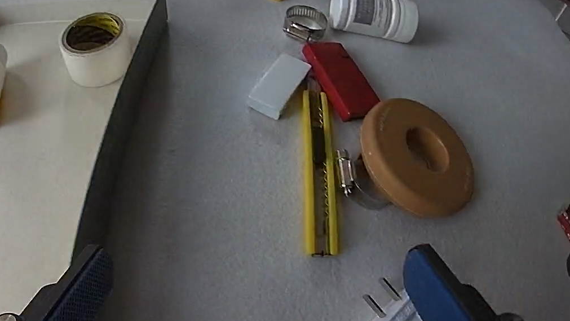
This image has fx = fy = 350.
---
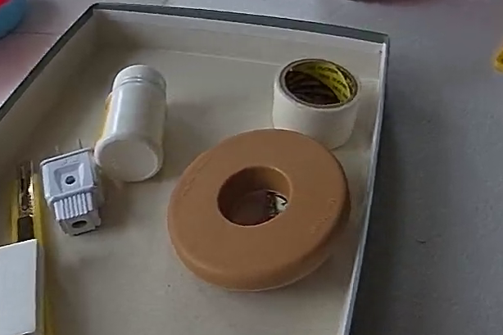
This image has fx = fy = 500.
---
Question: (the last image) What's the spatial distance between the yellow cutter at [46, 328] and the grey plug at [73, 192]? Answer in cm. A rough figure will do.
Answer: I get 7 cm.

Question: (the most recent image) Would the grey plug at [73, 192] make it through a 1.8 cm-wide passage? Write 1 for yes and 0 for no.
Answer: 0

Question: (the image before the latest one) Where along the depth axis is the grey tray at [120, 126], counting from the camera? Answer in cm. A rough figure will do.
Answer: Somewhere near 19 cm.

